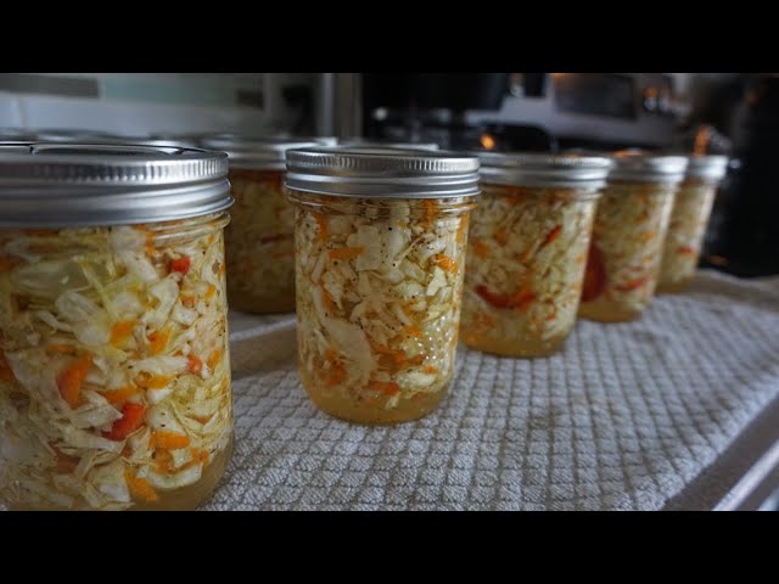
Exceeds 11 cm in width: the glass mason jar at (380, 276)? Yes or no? No.
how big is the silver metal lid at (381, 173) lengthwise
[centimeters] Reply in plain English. Somewhere around 8.2 cm.
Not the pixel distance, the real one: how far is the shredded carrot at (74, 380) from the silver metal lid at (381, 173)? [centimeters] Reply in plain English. Close to 14.8 cm.
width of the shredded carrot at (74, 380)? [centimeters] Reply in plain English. Somewhere near 0.8 cm.
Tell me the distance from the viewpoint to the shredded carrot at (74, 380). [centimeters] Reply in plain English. Somewhere near 25.3 cm.
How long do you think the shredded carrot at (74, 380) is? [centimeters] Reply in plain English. I'd put the shredded carrot at (74, 380) at 1.8 cm.
